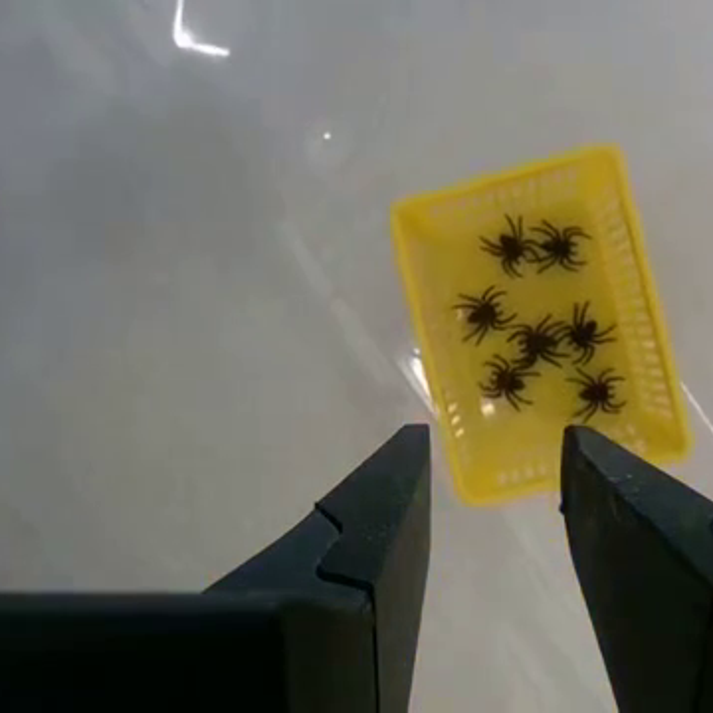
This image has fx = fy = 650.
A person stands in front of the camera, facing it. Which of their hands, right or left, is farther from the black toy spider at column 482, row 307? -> right
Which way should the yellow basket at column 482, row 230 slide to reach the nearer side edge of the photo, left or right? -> right
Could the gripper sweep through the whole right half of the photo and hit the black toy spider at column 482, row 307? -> yes
